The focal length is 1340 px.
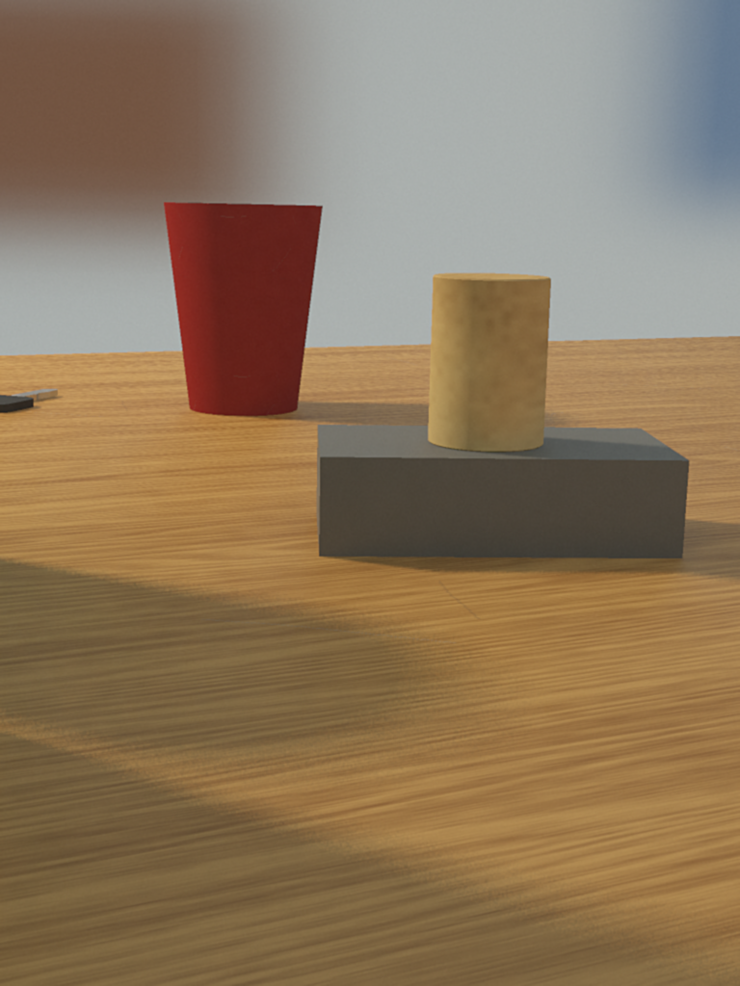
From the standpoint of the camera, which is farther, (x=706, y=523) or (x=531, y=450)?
(x=706, y=523)

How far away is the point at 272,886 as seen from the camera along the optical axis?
17.4 cm

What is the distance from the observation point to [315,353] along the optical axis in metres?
0.783

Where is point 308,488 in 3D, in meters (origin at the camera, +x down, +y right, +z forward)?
(-0.001, -0.019, 0.415)

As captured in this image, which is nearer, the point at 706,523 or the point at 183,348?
the point at 706,523

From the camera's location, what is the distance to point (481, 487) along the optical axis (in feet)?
1.096

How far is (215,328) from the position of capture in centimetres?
54.0

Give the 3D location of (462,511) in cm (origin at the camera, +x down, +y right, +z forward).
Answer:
(0.5, 2.3, 33.5)

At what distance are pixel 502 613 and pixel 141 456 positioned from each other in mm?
203

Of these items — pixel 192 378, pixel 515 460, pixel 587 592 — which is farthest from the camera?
pixel 192 378

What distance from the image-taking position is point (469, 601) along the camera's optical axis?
0.986 feet

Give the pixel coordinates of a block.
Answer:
(499, 496)

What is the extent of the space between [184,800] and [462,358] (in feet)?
0.551

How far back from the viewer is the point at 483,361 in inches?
13.21

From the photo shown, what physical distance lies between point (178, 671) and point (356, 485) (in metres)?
0.094

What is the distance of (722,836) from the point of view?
0.190 metres

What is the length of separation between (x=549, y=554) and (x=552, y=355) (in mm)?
474

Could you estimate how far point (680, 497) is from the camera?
337mm
